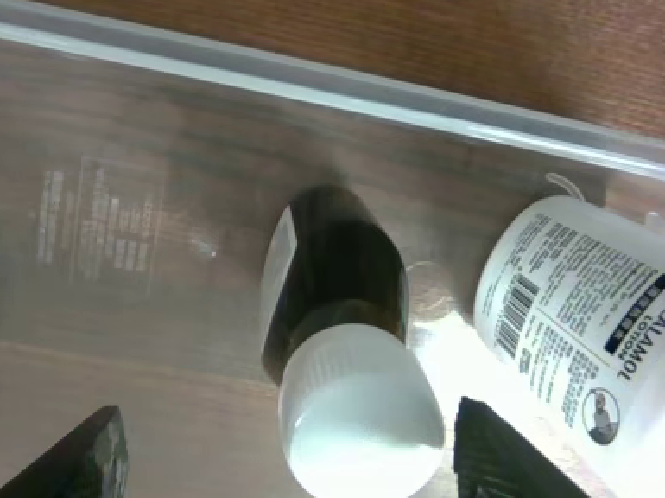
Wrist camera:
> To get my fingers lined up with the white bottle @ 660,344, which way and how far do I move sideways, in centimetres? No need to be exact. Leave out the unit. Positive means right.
+9
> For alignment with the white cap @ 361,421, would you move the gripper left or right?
right
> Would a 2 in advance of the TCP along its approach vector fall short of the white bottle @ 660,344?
No.
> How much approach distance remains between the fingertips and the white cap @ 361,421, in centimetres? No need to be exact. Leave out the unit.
1
